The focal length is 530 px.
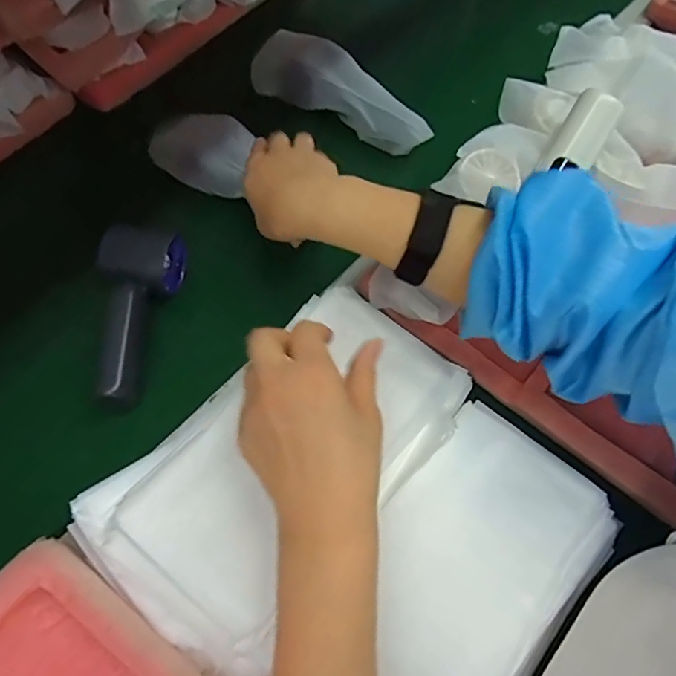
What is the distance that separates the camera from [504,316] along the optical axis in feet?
1.086

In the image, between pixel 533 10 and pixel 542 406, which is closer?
pixel 542 406

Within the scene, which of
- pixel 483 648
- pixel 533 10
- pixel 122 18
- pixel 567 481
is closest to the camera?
pixel 483 648

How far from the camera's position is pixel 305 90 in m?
0.556

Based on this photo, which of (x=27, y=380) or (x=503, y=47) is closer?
(x=27, y=380)

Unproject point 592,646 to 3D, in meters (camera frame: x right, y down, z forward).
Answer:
(0.134, 0.163, 0.277)

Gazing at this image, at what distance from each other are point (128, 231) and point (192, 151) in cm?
9.7

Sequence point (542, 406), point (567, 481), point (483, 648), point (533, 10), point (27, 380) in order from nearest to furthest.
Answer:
point (483, 648) < point (567, 481) < point (542, 406) < point (27, 380) < point (533, 10)

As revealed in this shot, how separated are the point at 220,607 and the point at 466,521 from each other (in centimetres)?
17.1

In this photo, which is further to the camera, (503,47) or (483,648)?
(503,47)

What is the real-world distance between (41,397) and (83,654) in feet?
0.888

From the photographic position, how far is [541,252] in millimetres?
309

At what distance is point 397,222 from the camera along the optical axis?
0.369m

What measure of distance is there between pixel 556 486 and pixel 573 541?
0.037 m

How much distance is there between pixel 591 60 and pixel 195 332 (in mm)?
478

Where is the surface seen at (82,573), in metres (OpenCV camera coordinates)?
(-0.164, 0.152, 0.344)

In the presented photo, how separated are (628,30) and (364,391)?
0.537 m

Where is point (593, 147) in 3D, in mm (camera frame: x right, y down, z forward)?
(229, -170, 469)

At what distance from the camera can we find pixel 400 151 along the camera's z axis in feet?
1.813

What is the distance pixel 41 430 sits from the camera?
1.645 feet

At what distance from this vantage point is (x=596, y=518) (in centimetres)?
36.3

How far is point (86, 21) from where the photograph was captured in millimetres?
506

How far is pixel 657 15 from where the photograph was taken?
26.60 inches
